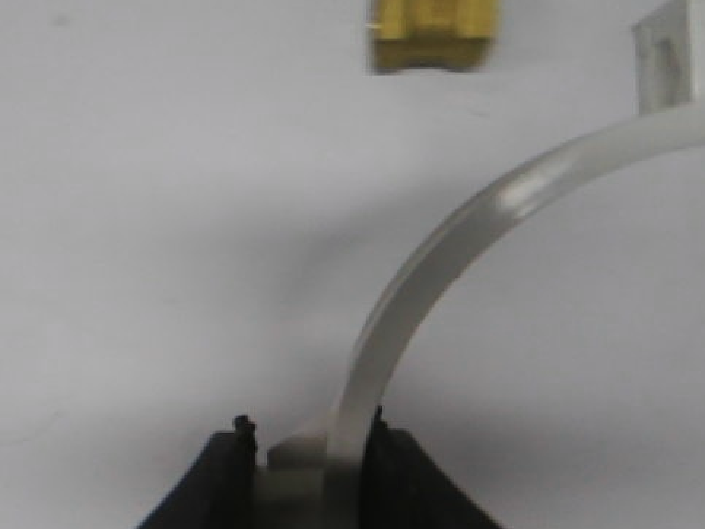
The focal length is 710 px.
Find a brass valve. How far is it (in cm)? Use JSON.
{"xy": [418, 32], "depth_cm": 20.8}
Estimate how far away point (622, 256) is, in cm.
23.3
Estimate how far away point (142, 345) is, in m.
0.233
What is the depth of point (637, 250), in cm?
23.3
